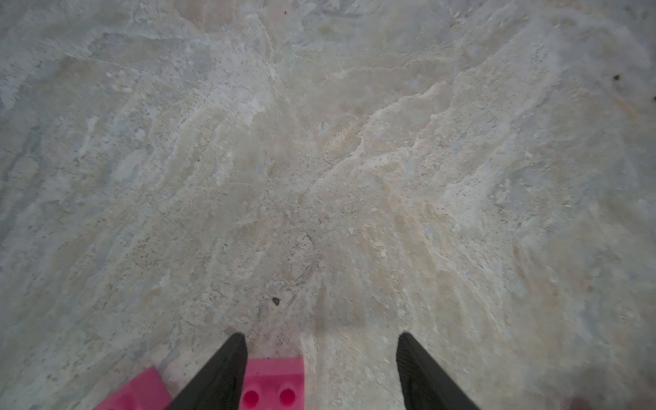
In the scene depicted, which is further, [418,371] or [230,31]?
[230,31]

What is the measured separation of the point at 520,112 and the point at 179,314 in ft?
0.868

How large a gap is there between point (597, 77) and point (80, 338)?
0.394 m

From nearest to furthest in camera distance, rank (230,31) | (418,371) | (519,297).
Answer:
(418,371) < (519,297) < (230,31)

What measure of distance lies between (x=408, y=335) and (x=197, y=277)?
114 mm

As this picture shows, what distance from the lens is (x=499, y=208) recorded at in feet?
0.529

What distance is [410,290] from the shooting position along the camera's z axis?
14.3cm

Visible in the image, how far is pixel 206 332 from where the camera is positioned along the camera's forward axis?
12.5 centimetres

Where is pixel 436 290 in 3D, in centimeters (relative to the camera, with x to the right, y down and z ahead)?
(6.7, 5.0, 14.4)

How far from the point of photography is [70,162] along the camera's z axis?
0.451 ft

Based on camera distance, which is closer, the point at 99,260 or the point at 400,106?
the point at 99,260

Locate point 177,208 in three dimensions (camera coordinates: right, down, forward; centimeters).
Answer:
(-9.1, 0.2, 13.8)

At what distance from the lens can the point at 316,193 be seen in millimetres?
150

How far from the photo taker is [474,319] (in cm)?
14.3

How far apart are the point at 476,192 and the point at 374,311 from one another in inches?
4.05

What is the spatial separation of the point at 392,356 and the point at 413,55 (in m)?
0.197

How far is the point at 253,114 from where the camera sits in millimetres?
157

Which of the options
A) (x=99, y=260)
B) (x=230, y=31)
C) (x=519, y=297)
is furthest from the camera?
(x=230, y=31)

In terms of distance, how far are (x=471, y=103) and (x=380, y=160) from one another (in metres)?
0.085

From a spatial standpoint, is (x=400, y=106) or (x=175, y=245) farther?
(x=400, y=106)

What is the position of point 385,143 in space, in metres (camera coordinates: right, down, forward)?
(0.040, -0.039, 0.163)

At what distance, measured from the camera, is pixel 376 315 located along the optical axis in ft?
0.451

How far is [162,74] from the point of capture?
15.7 cm
